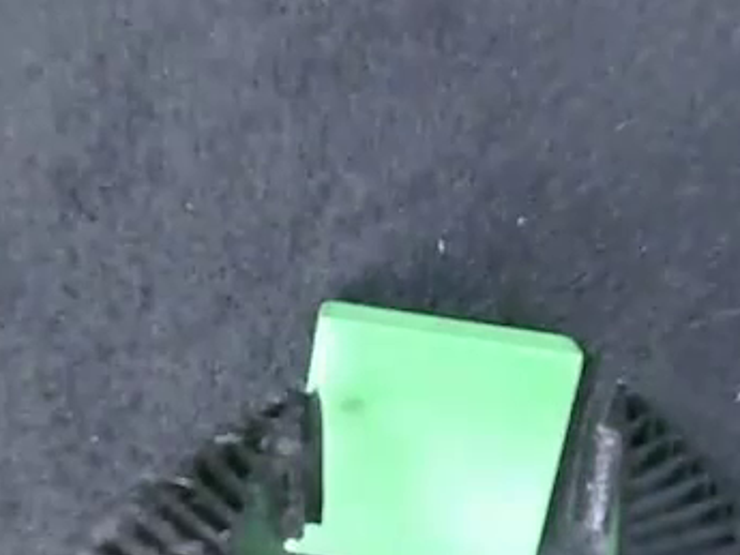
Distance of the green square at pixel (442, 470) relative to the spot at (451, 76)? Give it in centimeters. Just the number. 5.4
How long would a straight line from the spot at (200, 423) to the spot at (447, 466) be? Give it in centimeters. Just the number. 3.7
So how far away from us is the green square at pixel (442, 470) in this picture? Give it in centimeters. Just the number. 13.6
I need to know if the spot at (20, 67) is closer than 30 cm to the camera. yes
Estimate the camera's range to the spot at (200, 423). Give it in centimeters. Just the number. 14.4
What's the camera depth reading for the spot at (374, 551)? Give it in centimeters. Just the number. 14.1
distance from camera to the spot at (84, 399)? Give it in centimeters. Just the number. 14.3
